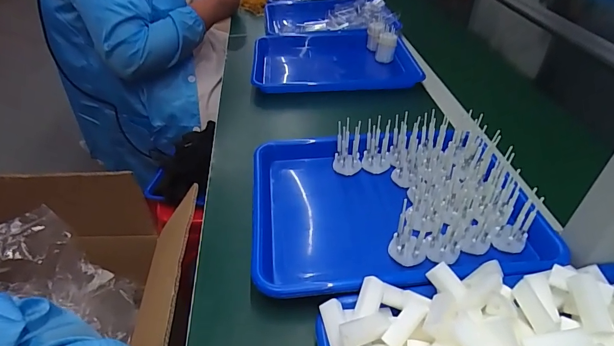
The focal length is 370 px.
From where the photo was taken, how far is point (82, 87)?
3.374 feet

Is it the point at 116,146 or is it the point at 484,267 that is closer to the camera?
the point at 484,267

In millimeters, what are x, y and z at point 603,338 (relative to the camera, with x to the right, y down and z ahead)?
(235, 131, 295)

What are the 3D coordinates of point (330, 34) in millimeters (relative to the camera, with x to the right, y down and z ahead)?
(55, -327, 878)

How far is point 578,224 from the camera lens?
37.9 centimetres

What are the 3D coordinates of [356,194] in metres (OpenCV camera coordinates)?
(0.067, 0.029, 0.508)

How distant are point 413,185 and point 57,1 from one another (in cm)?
95.3

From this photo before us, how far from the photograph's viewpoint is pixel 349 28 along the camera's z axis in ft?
2.859

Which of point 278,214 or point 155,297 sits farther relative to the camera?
point 155,297

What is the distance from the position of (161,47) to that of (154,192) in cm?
38.6

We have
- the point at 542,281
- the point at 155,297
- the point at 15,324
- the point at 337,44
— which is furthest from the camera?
the point at 337,44

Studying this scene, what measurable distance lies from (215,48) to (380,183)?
91.5 centimetres

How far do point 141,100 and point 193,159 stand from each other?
263 mm

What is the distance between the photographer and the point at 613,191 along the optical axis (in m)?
0.341

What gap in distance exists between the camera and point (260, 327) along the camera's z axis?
0.376 meters

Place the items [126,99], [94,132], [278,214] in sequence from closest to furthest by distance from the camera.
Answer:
[278,214] → [126,99] → [94,132]

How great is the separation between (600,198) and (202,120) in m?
0.892

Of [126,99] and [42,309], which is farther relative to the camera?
[126,99]

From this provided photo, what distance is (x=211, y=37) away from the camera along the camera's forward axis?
1.229 metres

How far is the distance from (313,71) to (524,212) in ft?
1.984

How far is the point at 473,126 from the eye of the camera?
0.537m

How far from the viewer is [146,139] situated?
104.2 centimetres

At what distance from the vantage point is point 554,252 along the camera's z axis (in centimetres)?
38.5
